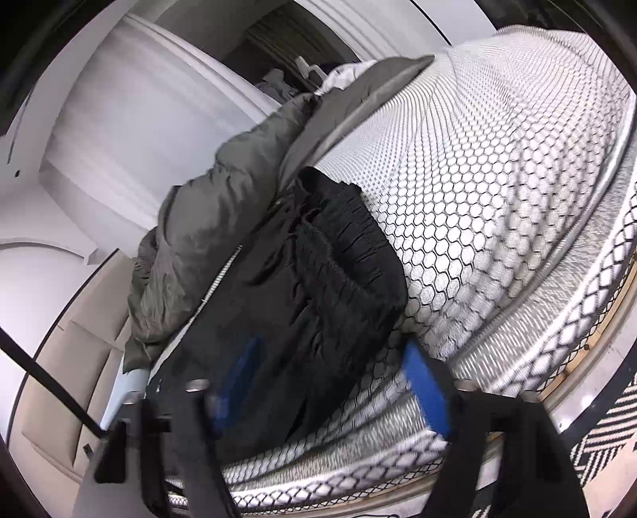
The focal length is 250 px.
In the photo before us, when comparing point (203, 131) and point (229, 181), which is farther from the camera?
point (203, 131)

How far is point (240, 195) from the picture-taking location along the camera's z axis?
647 mm

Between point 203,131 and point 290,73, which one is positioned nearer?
point 203,131

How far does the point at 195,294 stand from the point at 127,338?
1.247 meters

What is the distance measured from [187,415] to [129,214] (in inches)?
109.30

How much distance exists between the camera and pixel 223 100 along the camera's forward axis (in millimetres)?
1591

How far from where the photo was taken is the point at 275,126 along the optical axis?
2.176 ft

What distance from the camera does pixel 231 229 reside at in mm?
676

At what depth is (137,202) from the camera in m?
1.861

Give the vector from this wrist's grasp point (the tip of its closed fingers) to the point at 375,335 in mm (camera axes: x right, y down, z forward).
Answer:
(26, -1, 4)

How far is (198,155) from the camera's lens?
1.830 meters

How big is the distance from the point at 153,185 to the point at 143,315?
1.667 metres

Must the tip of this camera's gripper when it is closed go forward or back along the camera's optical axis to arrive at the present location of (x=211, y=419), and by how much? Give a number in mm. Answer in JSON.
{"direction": "back", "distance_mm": 61}

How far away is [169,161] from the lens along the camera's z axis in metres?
1.777

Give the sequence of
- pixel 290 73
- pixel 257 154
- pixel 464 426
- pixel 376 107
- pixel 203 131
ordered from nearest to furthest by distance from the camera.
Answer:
pixel 464 426, pixel 376 107, pixel 257 154, pixel 203 131, pixel 290 73

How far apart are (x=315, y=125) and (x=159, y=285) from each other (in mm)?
825

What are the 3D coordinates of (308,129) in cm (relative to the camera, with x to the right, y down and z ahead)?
(-5.4, -42.1, 63.6)

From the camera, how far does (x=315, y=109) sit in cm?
71.7

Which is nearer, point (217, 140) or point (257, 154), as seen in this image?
point (257, 154)

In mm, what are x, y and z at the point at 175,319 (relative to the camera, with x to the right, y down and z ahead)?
(-571, 176, 786)

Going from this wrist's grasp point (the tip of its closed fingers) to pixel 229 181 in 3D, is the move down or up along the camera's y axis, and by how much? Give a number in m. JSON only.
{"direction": "up", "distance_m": 0.300}

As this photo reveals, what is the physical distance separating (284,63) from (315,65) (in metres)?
0.577

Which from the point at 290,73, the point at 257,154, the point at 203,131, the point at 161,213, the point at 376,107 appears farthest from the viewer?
the point at 290,73

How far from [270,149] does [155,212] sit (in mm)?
2082

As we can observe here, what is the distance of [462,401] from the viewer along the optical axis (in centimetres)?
7.0

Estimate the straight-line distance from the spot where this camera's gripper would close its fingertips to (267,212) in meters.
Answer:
0.643

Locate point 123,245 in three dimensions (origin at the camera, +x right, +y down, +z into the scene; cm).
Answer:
(-230.8, -30.4, 206.2)
